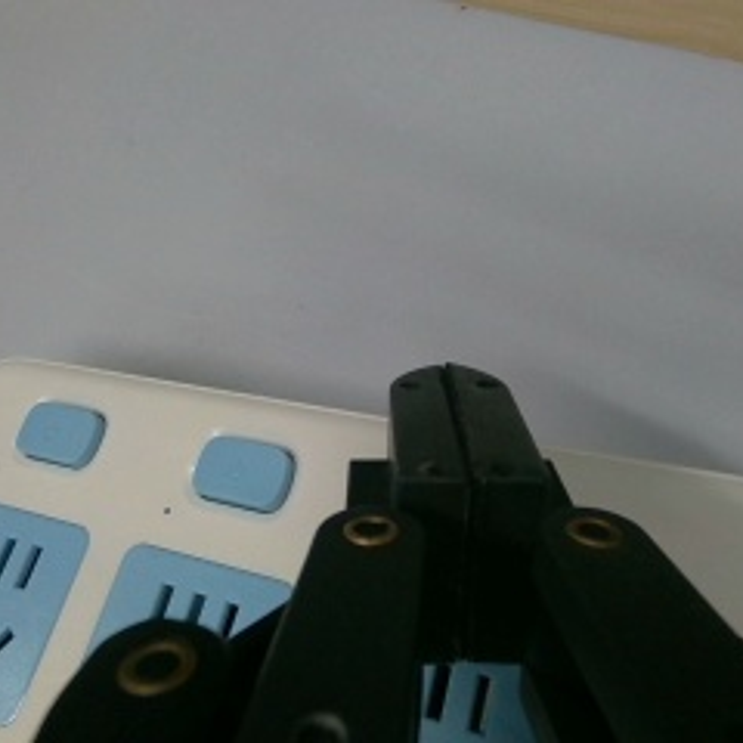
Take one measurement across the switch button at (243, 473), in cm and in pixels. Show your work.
Physical span ~ 1.1 cm
Edge pixels: (236, 505), (252, 442)
Apparent span = sqrt((252 - 236)**2 + (505 - 442)**2) = 65 px
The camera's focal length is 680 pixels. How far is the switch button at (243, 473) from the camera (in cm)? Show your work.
Depth = focal length * physical span / apparent span = 680 * 1.1 / 65 = 11.5 cm
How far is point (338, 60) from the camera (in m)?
0.201
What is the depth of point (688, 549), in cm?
9.4
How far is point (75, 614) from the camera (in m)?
0.115
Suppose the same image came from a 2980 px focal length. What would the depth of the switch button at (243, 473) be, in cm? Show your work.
Depth = focal length * physical span / apparent span = 2980 * 1.1 / 65 = 50.4 cm
